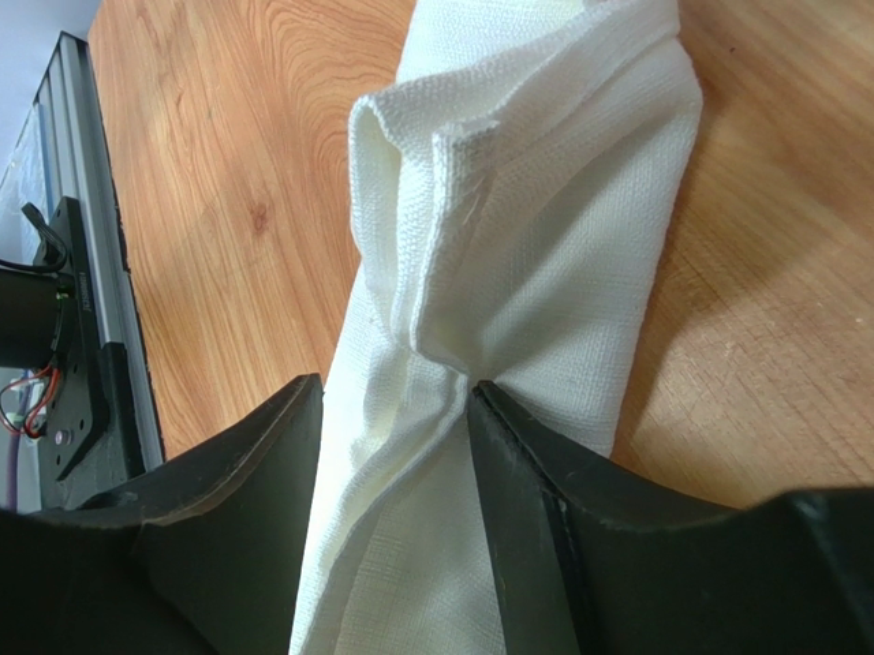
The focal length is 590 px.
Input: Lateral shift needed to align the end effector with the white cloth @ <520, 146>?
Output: 2.1 cm right
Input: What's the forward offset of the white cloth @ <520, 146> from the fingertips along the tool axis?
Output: 0.8 cm
